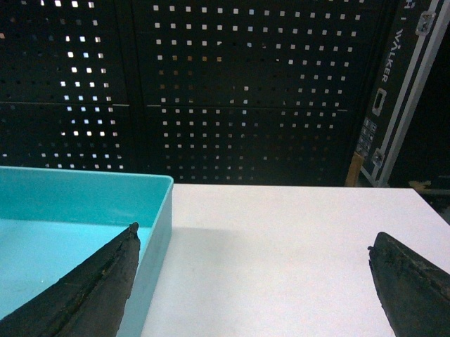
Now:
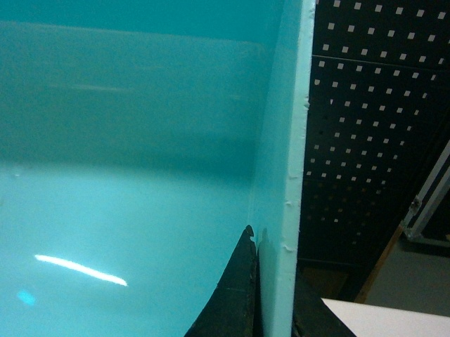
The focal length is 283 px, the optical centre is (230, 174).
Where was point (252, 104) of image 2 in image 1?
out of view
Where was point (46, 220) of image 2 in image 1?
out of view
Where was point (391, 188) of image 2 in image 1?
[344, 111]
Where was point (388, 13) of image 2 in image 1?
out of view
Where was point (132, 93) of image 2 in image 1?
out of view
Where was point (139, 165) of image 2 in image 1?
out of view
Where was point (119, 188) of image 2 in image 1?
out of view
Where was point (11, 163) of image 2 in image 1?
out of view
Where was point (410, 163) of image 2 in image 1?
[357, 85]
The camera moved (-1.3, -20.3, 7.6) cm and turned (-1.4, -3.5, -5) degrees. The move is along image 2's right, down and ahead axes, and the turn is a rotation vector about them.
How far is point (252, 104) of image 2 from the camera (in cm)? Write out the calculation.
In image 1: out of view, so can't triangulate
Estimated depth ~ 17.1 cm
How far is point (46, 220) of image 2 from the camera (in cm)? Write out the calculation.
In image 1: out of view, so can't triangulate
Estimated depth ~ 16.9 cm
